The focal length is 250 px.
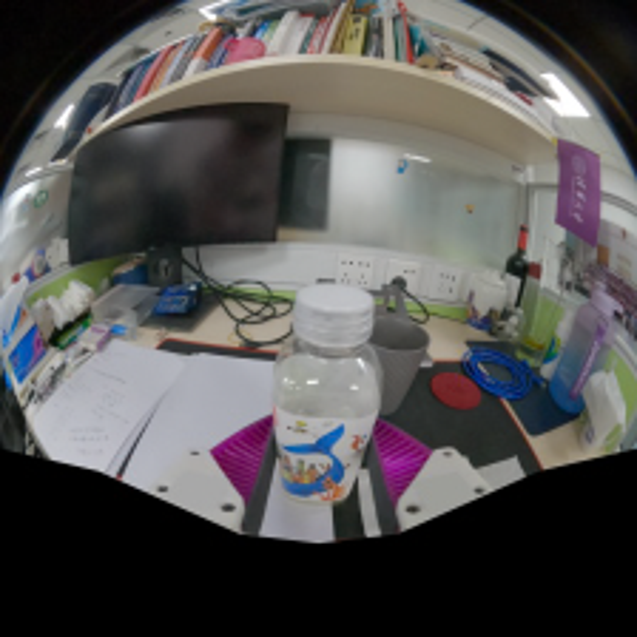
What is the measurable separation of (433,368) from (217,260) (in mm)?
535

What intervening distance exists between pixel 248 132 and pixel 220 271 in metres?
0.346

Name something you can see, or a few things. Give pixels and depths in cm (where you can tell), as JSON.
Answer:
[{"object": "dark monitor", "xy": [177, 177], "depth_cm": 38.4}, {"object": "capped water bottle", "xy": [325, 399]}, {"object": "cluttered desk", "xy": [172, 385], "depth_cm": 28.8}]

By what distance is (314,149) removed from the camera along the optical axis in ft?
1.563

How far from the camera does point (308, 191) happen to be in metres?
0.524

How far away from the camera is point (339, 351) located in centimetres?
9.8

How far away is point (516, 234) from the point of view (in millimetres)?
510

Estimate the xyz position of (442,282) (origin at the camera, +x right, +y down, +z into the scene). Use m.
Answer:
(0.297, -0.083, 0.549)

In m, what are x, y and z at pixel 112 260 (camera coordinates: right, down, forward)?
(-0.564, -0.155, 0.477)

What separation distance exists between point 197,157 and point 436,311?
25.80 inches

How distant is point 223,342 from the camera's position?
0.414 meters

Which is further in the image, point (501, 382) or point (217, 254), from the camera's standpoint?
point (217, 254)

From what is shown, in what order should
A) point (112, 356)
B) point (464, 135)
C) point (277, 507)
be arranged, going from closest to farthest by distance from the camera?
point (277, 507) → point (112, 356) → point (464, 135)

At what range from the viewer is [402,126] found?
0.419 m

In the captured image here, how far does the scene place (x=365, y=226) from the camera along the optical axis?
1.805 feet

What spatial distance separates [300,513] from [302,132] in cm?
65.6

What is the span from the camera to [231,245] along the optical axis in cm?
55.3

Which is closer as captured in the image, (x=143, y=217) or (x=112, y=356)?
(x=112, y=356)
